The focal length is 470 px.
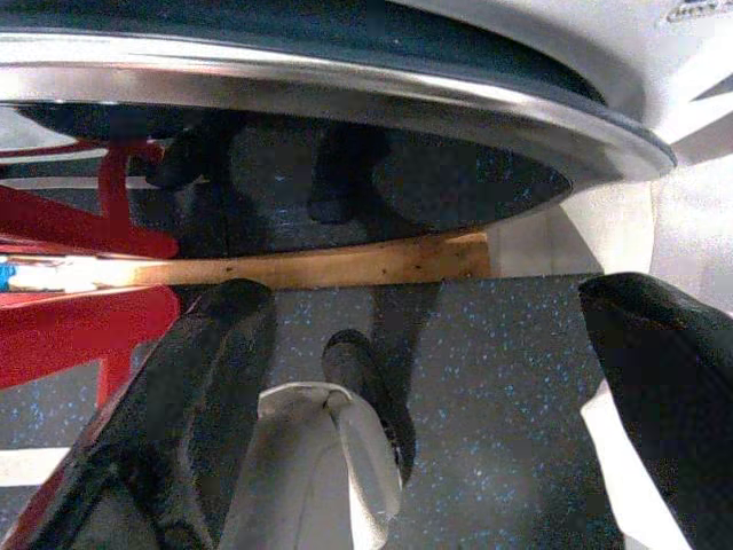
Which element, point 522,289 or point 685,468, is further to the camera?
point 522,289

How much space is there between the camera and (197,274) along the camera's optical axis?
0.670 m

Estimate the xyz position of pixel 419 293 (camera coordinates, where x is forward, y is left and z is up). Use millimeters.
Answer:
(614, -70, -31)

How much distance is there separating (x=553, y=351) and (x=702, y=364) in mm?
577

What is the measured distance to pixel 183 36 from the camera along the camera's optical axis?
9.7 cm

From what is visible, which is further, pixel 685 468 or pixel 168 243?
pixel 168 243

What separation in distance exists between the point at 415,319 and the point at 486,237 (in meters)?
0.170

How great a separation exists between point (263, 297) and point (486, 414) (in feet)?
1.862

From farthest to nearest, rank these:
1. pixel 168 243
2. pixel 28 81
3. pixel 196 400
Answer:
pixel 168 243
pixel 28 81
pixel 196 400

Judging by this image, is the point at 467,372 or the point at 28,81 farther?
the point at 467,372

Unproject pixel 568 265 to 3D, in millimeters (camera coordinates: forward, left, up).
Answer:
(717, -312, 8)

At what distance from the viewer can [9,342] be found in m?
0.384

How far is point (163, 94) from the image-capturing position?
0.111 metres

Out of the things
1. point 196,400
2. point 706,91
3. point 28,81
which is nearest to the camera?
point 196,400

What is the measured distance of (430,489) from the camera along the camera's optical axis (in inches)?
23.75

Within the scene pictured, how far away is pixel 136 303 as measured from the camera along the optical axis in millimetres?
565

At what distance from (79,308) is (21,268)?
0.897ft

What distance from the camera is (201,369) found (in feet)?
0.215

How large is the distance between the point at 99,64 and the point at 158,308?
1.782ft

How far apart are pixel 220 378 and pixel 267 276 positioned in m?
0.618

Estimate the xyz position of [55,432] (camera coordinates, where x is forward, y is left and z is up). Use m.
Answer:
(0.631, 0.426, -0.221)

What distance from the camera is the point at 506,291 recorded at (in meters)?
0.606

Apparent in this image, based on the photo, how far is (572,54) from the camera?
13.6 cm
